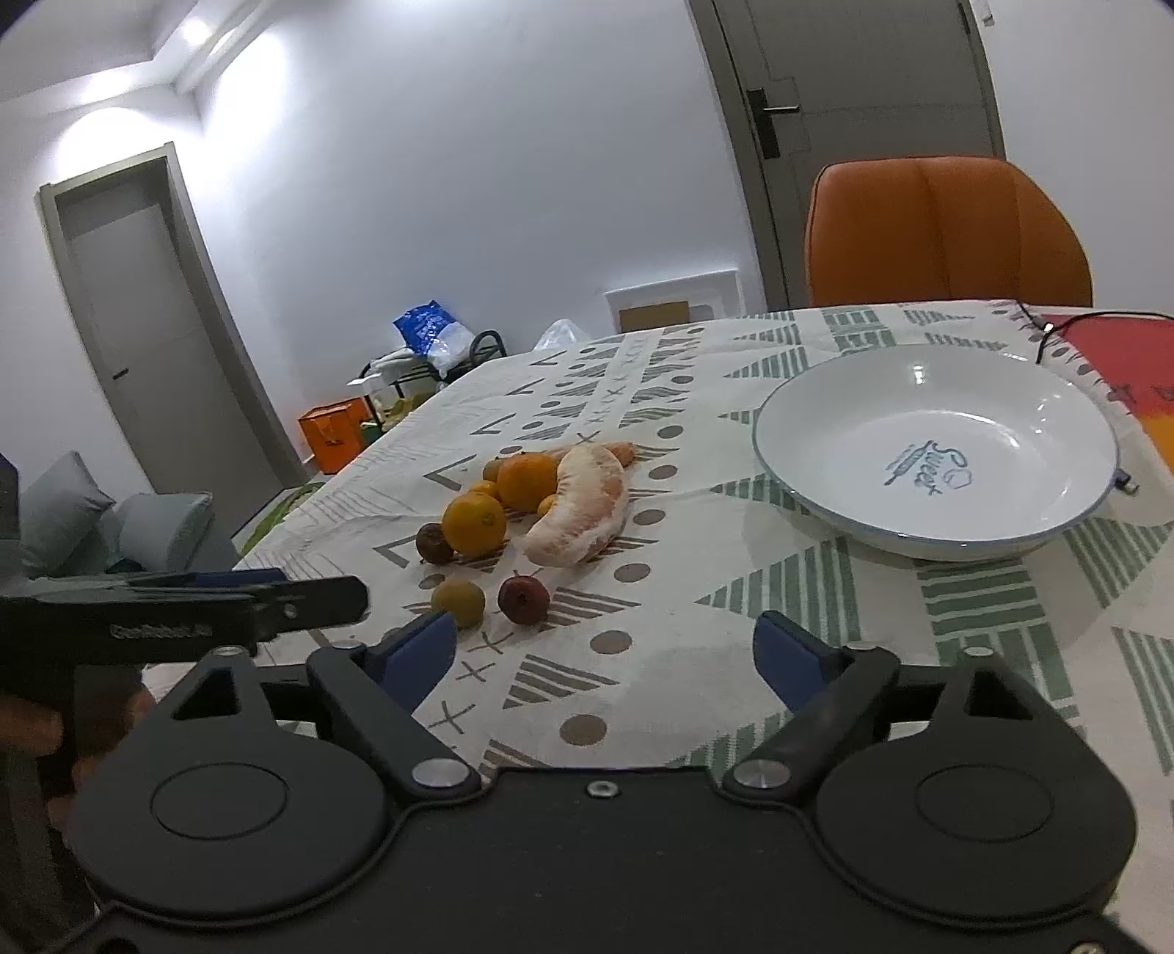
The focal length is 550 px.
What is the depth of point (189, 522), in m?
1.248
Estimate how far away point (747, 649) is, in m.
0.209
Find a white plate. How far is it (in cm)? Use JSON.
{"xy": [931, 452], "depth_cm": 27.3}
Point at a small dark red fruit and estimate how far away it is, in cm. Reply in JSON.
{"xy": [523, 597], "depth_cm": 25.5}
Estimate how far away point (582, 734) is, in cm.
19.5
